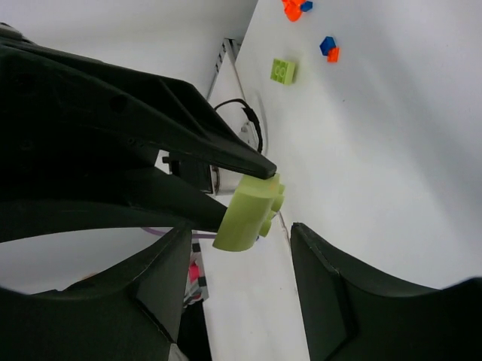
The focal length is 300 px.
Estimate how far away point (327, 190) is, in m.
0.380
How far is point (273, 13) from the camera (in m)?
0.483
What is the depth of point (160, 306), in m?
0.093
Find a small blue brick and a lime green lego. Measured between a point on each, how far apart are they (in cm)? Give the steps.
Small blue brick: at (328, 44), depth: about 35.2 cm
Lime green lego: at (258, 198), depth: about 13.2 cm
Gap across the image: about 19.7 cm
Depth gap = 35.2 - 13.2 = 22.0 cm
Total distance = sqrt(gap across the image^2 + depth gap^2) = sqrt(19.7^2 + 22.0^2) = 29.5 cm
